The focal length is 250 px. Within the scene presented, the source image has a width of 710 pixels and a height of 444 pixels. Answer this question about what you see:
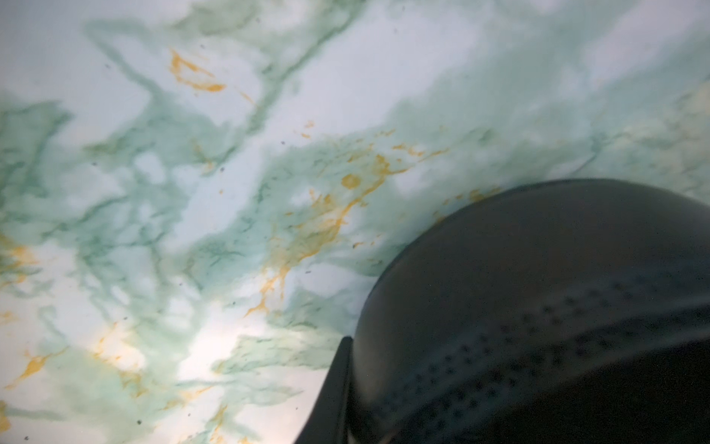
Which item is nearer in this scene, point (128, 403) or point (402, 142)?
point (402, 142)

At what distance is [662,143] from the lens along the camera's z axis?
0.221 ft

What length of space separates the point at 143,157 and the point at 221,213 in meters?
0.024

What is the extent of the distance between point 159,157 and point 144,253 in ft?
0.111

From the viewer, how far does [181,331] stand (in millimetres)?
104

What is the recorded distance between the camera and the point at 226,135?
6.8 centimetres

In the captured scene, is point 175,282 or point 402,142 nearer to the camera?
point 402,142

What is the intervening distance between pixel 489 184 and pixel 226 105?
75 mm

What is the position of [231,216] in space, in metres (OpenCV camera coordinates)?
(-0.038, -0.002, 0.080)

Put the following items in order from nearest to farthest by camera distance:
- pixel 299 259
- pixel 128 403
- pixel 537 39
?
pixel 537 39 < pixel 299 259 < pixel 128 403

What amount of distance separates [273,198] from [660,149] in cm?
11.4

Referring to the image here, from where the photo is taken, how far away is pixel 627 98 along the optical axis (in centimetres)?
6.2

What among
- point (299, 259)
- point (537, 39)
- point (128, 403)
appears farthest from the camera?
point (128, 403)

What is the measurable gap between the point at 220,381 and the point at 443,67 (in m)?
0.142

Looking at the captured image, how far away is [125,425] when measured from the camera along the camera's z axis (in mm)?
134

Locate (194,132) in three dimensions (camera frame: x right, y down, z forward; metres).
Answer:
(-0.042, -0.022, 0.068)

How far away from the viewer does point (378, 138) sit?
6.8 cm

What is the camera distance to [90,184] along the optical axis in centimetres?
7.5

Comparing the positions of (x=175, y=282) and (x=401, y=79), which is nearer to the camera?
(x=401, y=79)

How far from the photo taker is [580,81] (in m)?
0.060

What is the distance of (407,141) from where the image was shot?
0.068 metres

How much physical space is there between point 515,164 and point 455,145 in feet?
0.063

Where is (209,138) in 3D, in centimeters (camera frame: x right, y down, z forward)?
(-3.9, -2.1, 6.8)
